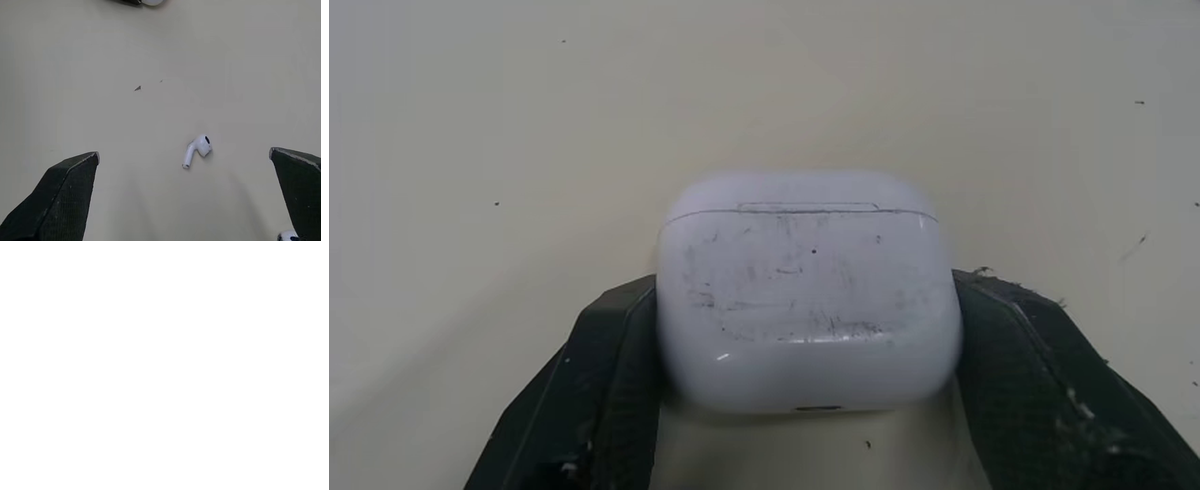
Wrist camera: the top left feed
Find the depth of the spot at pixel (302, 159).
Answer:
8.0 cm from the camera.
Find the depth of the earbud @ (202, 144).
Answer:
18.5 cm from the camera.
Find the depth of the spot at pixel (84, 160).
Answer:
8.7 cm from the camera.
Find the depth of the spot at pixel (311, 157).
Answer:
8.2 cm from the camera.
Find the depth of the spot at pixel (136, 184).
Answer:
17.1 cm from the camera.
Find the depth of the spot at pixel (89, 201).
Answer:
8.9 cm from the camera.
